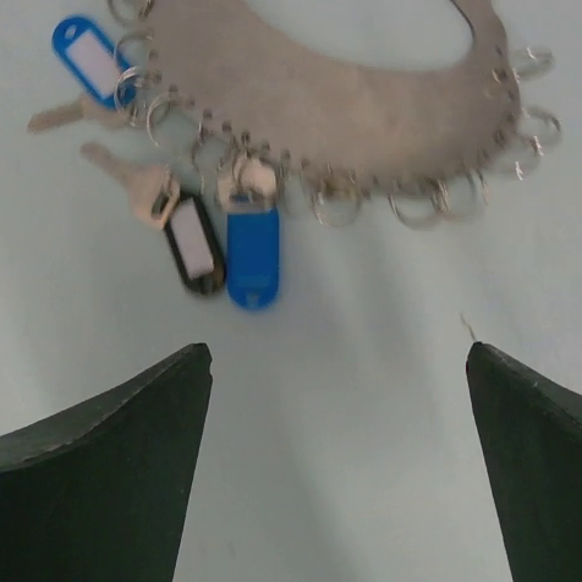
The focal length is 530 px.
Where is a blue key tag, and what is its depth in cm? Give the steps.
Pixel: (82, 45)
Endpoints: (76, 77), (114, 46)
Span in pixels = √((114 − 76)² + (77 − 46)²) = 49 px
Physical span ≈ 2.2 cm
Depth = focal length × physical span ÷ span in pixels = 530 × 2.2 ÷ 49 = 23.8 cm
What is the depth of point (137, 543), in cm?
9.6
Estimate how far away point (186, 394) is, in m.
0.13
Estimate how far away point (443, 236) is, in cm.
22.0
